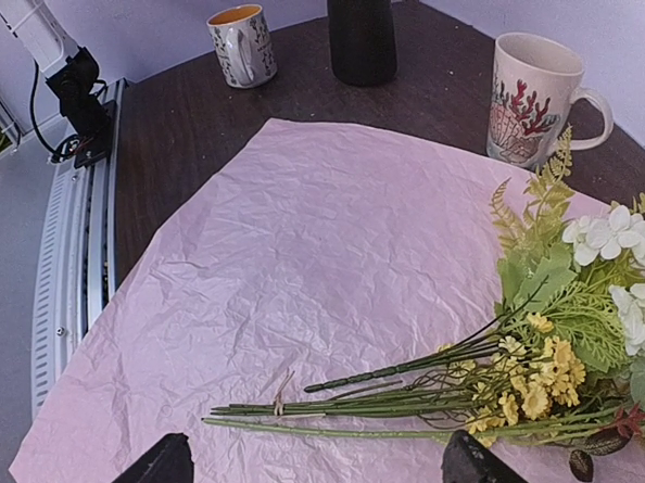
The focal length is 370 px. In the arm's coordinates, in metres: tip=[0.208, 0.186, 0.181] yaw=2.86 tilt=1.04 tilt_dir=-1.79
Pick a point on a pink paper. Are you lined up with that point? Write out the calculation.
Pink paper: at (337, 254)
Going straight down, the gripper lands at: (343, 474)
Error right in the image ~ 0.004 m
Error up in the image ~ 0.187 m
Image right, in the arm's axes = (cos(yaw), sin(yaw)) = (cos(2.86), sin(2.86)) = (-0.961, 0.278)
Image up, in the arm's axes = (-sin(yaw), cos(yaw)) = (-0.278, -0.961)
Move = error right * image right + error up * image up = 0.004 * (-0.961, 0.278) + 0.187 * (-0.278, -0.961) = (-0.056, -0.179) m
New position = tip + move = (0.208, 0.186) + (-0.056, -0.179) = (0.152, 0.007) m
Distance to move = sqrt((-0.056)**2 + (-0.179)**2) = 0.188 m
Lined up (within 0.02 m)? 0.188 >= 0.02, so no
